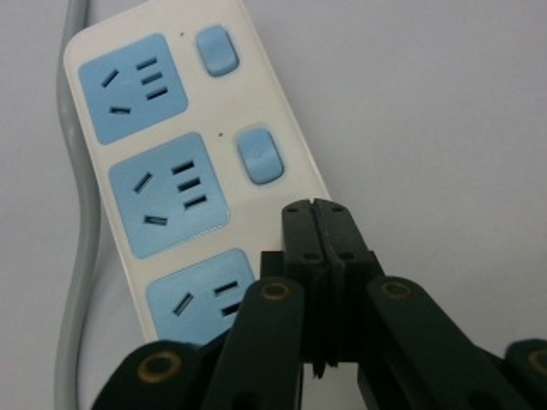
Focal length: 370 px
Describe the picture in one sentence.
A black gripper is positioned over a white power strip with blue sockets and switches, with a grey cable running beside it on a plain pale surface.

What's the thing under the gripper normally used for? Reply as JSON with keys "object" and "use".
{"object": "power strip", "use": "supplying mains power to several plugged-in devices"}

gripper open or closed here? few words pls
Closed, or very nearly

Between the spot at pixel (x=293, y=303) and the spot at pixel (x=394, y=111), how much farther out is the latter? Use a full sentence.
Relative to the camera, the spot at pixel (x=394, y=111) is deeper than the spot at pixel (x=293, y=303) by 3.4in.

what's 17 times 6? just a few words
102

